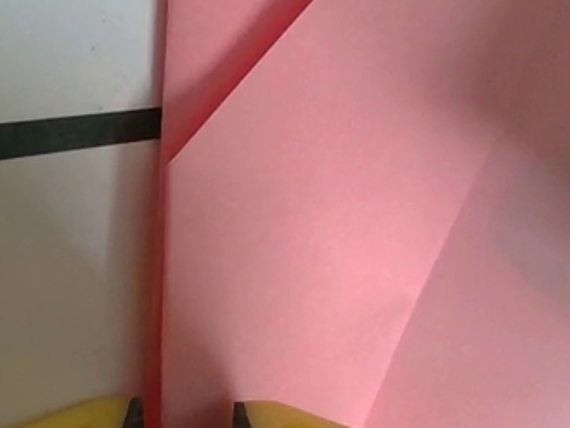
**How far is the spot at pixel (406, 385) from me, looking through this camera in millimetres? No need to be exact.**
142

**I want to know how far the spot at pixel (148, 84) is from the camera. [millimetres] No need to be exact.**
82

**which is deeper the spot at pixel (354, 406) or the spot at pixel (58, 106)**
spot at pixel (354, 406)

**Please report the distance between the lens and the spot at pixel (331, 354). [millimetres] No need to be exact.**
119

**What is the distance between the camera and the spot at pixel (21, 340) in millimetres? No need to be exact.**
77

